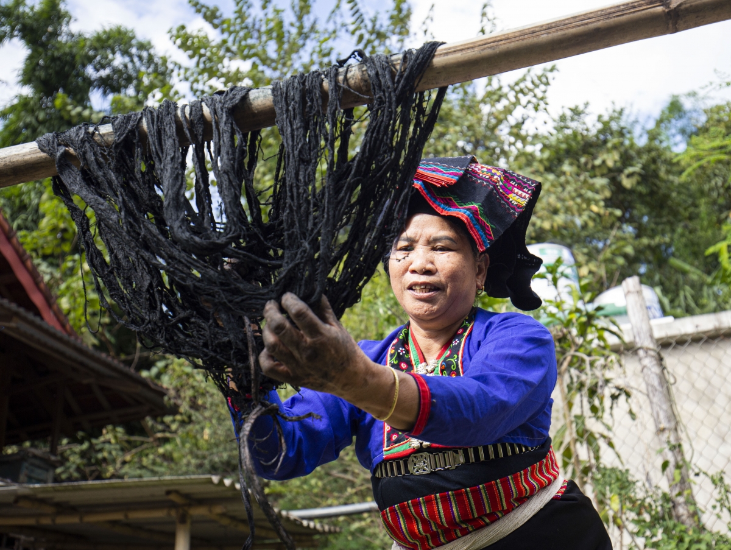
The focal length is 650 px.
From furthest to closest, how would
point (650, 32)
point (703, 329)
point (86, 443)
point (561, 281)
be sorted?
point (86, 443) → point (561, 281) → point (703, 329) → point (650, 32)

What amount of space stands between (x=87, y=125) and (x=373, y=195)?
0.76m

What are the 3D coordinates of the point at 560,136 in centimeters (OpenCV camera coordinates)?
(285, -203, 951)

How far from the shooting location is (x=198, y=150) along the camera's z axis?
1.50 meters

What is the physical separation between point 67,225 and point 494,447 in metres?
8.68

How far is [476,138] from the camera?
780 cm

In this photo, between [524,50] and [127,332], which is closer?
[524,50]

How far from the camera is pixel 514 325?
1.71 m

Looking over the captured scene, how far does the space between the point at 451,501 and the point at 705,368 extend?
377 cm

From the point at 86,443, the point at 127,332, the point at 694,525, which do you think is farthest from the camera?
the point at 127,332

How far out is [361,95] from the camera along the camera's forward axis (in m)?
1.51

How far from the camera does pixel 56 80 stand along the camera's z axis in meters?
15.3

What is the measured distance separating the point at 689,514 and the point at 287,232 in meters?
3.07

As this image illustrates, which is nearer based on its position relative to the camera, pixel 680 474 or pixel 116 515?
pixel 680 474

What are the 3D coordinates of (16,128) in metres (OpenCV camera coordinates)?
(-7.44, -3.12, 13.87)

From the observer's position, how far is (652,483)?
12.6 feet

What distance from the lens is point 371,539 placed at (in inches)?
256

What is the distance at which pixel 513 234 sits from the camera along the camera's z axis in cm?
202

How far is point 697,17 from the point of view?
56.2 inches

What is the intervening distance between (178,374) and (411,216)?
695 centimetres

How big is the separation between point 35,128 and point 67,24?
389 centimetres

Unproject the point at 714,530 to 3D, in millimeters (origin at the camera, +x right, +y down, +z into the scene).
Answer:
(2404, 1756, 4473)

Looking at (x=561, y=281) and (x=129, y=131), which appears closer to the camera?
(x=129, y=131)
